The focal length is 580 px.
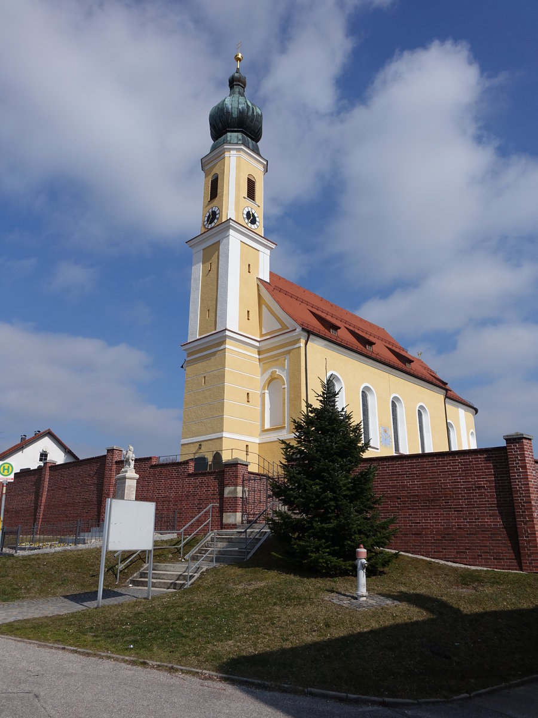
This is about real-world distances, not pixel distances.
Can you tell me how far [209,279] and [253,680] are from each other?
23333mm

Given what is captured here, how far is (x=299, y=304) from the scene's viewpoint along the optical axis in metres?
30.6

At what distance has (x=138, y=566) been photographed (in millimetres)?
15000

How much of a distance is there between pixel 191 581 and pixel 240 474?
15.9 feet

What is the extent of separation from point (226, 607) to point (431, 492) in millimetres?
5991

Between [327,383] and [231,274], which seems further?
[231,274]

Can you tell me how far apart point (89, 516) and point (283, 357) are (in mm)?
10683

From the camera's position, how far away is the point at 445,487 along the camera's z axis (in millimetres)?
13734

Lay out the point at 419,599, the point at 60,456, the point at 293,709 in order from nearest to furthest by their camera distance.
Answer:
1. the point at 293,709
2. the point at 419,599
3. the point at 60,456

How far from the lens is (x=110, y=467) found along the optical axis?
908 inches

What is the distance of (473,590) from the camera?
11.1m

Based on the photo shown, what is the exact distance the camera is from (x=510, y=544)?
12.6m

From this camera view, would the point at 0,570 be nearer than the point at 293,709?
No

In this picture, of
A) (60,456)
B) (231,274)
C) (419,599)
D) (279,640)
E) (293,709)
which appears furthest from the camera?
(60,456)

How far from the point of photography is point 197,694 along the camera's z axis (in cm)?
649

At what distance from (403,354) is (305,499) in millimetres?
26072

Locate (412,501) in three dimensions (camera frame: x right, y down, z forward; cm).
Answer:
(347, 346, 1412)

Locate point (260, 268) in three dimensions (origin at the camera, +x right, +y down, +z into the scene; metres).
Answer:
(-0.44, -4.57, 29.61)

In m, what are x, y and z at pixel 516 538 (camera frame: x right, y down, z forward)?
(5.33, 3.86, 12.55)

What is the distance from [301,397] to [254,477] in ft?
24.8

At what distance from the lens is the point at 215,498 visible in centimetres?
1802

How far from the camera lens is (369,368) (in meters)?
30.3

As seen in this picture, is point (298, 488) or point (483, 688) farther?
point (298, 488)
